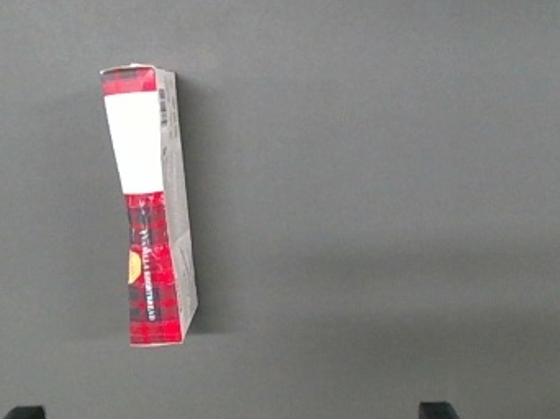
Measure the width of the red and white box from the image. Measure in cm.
4.5 centimetres
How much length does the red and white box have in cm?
21.3 centimetres
